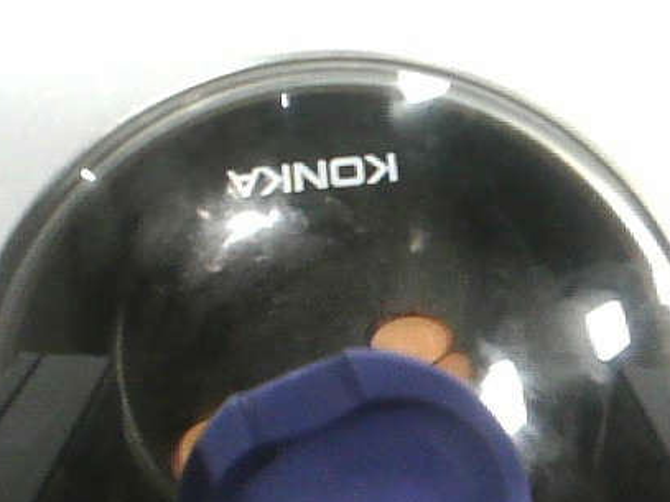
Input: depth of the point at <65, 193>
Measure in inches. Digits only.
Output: 7
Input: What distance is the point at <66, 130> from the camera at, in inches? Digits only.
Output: 11
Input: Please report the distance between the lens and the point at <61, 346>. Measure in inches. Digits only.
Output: 8
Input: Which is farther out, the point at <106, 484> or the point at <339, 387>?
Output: point at <339, 387>
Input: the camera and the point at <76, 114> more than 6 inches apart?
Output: yes
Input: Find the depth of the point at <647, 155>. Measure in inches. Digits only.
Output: 11
